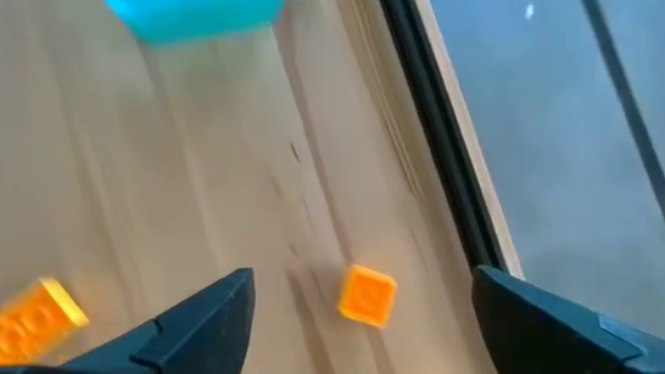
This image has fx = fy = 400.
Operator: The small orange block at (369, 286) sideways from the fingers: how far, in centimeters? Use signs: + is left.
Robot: -1.7
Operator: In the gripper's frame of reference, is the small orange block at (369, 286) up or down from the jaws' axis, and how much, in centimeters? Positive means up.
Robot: -8.6
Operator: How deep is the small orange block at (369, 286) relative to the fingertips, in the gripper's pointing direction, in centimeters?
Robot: 14.3
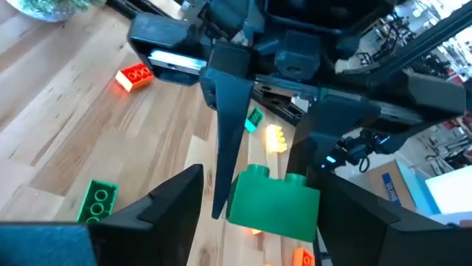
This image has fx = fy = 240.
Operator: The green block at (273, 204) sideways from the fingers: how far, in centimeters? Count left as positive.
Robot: -0.4
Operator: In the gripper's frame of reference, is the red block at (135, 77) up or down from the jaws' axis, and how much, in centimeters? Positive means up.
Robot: +1.0
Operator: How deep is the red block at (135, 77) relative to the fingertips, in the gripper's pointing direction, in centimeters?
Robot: 32.1
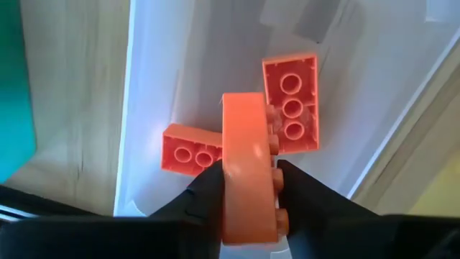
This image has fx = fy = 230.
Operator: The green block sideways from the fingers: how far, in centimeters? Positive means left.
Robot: +18.5
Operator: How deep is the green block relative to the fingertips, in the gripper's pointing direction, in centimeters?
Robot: 8.2
